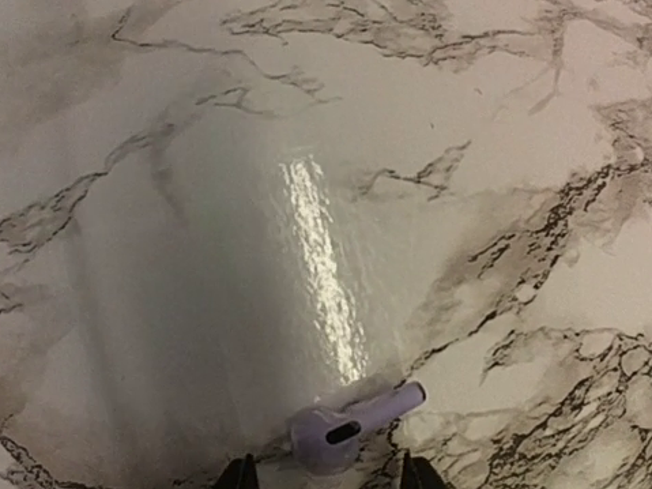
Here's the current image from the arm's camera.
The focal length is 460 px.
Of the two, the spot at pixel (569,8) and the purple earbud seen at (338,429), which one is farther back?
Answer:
The spot at pixel (569,8).
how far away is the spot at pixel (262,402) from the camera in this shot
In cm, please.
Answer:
10.6 cm.
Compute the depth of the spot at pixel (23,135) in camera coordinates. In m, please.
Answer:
0.105 m.
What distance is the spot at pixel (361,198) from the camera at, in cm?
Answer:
11.4 cm.
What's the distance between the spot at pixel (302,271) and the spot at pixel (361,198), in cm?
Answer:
2.3 cm.
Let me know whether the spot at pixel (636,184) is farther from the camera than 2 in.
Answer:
Yes.
